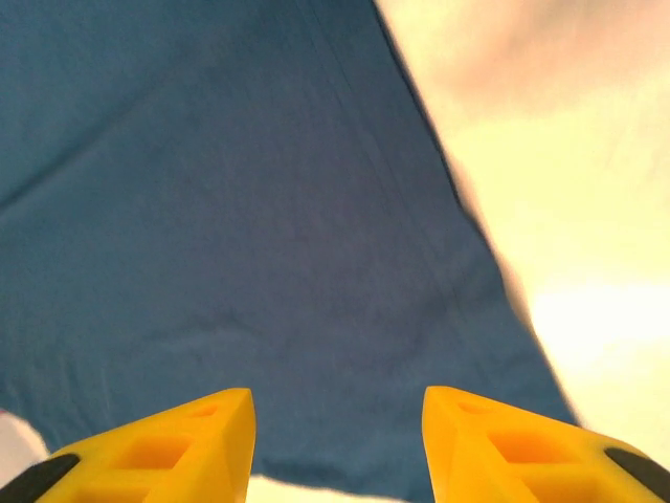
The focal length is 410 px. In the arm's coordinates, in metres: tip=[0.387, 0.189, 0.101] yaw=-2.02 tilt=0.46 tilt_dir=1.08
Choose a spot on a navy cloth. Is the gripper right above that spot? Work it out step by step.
Navy cloth: pixel (231, 212)
Going straight down, the gripper lands at: (433, 255)
Error right in the image ≈ -0.101 m
Error up in the image ≈ 0.004 m
Image right, in the arm's axes = (cos(yaw), sin(yaw)) = (cos(-2.02), sin(-2.02)) = (-0.434, -0.901)
Image up, in the arm's axes = (-sin(yaw), cos(yaw)) = (0.901, -0.434)
Move = error right × image right + error up × image up = -0.101 × (-0.434, -0.901) + 0.004 × (0.901, -0.434) = (0.047, 0.089) m
Target = tip + move = (0.387, 0.189) + (0.047, 0.089) = (0.434, 0.278) m
Length of the move = √(0.047² + 0.089²) = 0.101 m
Lined up (within 0.02 m)? 0.101 ≥ 0.02, so no
